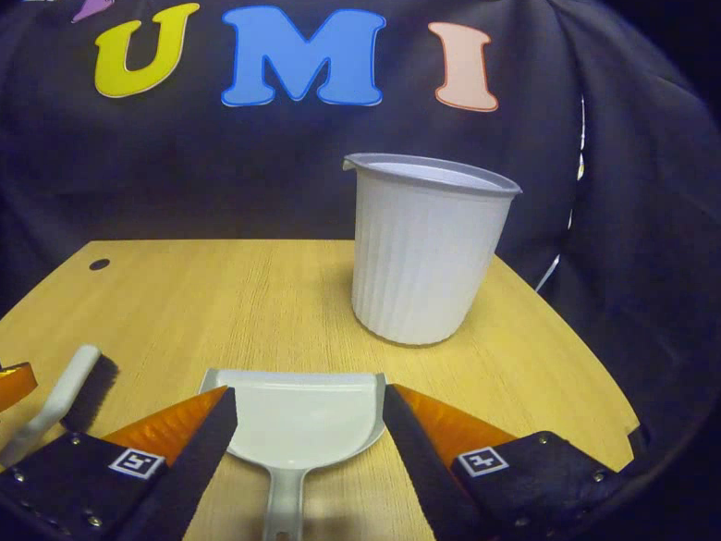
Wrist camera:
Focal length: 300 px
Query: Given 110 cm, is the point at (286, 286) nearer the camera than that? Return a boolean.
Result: true
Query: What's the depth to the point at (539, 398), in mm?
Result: The point at (539, 398) sits 306 mm from the camera.
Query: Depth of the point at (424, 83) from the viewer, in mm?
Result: The distance from the camera to the point at (424, 83) is 501 mm.
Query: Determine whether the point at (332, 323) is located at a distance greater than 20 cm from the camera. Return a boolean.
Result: true
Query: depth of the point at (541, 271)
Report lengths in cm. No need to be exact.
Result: The camera is separated from the point at (541, 271) by 83 cm.
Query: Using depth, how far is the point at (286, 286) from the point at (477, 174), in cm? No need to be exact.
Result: The point at (286, 286) and the point at (477, 174) are 36 cm apart.
